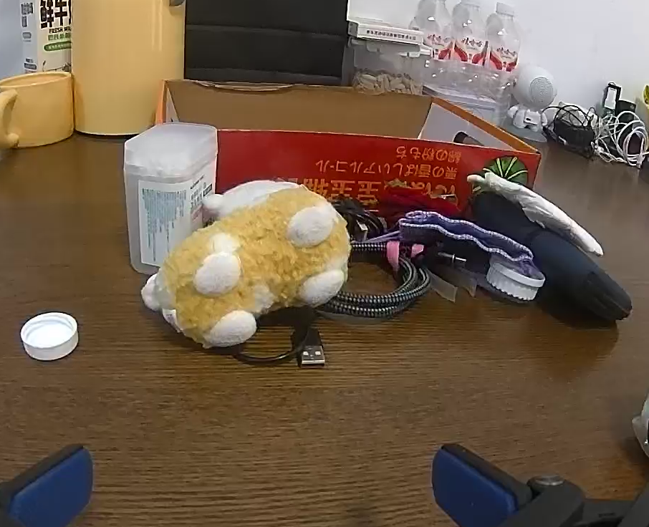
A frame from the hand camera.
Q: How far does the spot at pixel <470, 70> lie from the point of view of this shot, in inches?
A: Around 32.5 in.
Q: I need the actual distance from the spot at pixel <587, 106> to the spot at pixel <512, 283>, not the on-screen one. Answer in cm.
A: Straight line: 79.9 cm.
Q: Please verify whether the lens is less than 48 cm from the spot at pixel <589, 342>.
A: yes
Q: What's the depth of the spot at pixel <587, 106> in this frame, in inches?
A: 37.1 in, roughly.
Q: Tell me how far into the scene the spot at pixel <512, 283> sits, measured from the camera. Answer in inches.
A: 13.2 in or so.
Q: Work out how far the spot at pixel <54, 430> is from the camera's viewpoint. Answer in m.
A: 0.200 m from the camera.
